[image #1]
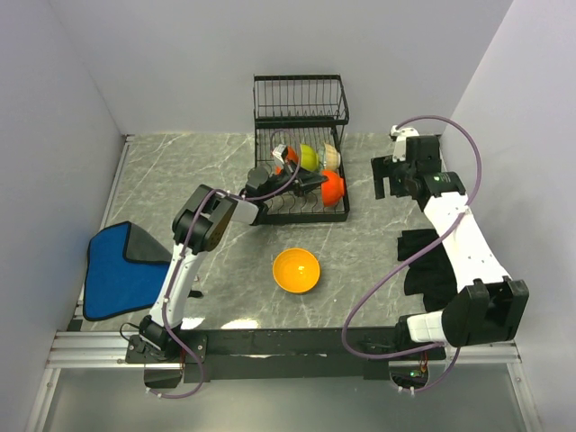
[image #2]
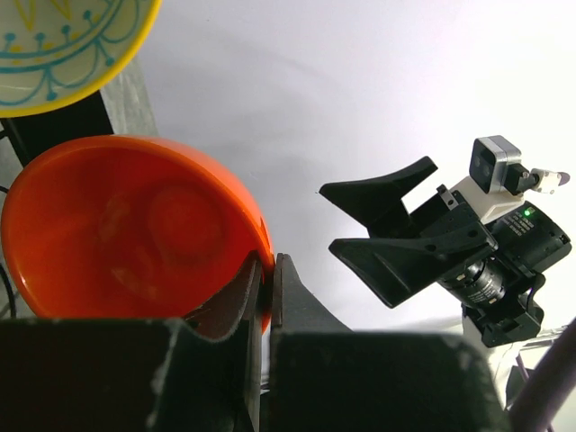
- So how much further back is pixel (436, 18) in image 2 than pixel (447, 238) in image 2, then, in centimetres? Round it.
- Pixel (436, 18) in image 2 is 26 cm farther back.
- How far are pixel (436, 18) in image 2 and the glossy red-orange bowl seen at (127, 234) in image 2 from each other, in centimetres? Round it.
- My estimate is 58 cm.
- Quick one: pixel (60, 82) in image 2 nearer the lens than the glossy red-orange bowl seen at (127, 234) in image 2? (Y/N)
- Y
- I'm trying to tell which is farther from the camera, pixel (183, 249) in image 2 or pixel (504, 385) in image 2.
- That's pixel (504, 385) in image 2.
